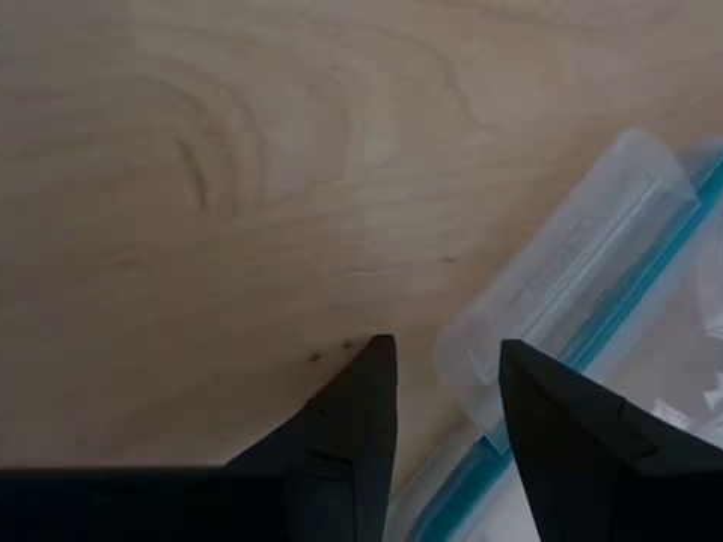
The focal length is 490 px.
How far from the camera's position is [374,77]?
9.2cm

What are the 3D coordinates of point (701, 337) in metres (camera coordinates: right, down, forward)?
(0.125, 0.025, 0.168)

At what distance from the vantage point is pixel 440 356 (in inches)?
4.50

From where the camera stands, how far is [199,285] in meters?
0.088

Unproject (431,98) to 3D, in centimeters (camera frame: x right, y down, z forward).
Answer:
(1.4, -3.5, 9.8)

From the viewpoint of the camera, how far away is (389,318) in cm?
10.6

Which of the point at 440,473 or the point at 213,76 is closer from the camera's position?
the point at 213,76

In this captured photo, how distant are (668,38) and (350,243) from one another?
10.6 cm

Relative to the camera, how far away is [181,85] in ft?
0.261

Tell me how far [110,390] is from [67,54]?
5.2 cm

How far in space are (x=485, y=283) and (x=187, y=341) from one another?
0.067 meters

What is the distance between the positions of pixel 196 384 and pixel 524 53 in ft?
0.317

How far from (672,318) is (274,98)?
147 millimetres

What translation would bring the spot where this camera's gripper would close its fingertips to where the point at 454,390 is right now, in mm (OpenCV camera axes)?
(3, 10, 11)

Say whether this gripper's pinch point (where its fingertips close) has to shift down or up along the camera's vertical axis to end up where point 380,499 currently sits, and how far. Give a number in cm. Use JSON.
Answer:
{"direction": "down", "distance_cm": 2.1}

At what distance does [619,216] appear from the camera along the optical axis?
0.132 meters

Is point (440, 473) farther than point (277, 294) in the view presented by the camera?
Yes

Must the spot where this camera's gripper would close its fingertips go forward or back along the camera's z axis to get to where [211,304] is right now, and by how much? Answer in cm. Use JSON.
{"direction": "back", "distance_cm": 1.9}

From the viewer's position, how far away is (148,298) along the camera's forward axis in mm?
85

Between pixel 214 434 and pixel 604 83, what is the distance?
12.1 centimetres

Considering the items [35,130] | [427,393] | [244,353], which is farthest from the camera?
[427,393]

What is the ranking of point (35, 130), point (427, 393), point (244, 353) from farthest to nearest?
point (427, 393), point (244, 353), point (35, 130)

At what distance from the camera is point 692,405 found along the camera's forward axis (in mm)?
173

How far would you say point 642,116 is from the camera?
127mm

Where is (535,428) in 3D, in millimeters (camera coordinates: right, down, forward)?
(30, 27, 81)

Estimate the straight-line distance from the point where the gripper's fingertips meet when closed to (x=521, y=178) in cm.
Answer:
4.6
